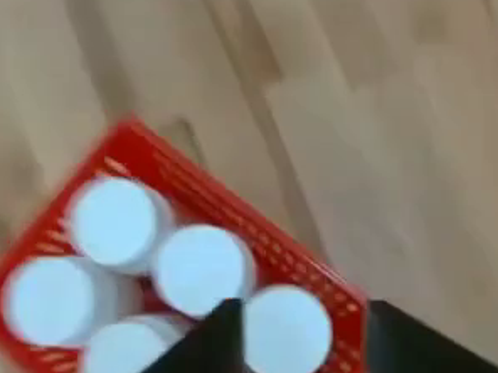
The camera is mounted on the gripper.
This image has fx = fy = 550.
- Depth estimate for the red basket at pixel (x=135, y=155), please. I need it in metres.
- Estimated at 0.248 m.
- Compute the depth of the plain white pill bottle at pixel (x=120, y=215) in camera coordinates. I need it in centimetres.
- Depth: 21.8 cm.
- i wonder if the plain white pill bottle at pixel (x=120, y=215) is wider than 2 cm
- yes
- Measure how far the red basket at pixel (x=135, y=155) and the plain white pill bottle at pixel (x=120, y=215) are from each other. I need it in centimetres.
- Best guess: 4.1 cm.
